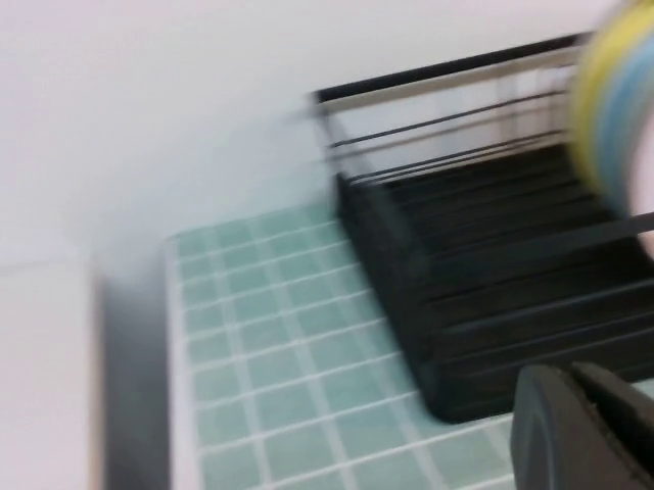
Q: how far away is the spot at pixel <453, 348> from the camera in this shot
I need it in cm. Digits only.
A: 43.4
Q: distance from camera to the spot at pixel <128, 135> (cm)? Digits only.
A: 55.1
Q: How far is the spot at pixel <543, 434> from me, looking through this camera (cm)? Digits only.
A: 9.6
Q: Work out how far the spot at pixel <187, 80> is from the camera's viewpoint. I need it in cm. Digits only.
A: 53.9
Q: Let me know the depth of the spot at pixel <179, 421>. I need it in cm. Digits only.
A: 43.5
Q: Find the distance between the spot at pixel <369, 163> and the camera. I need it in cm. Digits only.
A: 62.3
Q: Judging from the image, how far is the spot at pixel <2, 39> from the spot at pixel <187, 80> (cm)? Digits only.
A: 14.3
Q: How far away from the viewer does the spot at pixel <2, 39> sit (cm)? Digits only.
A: 48.8
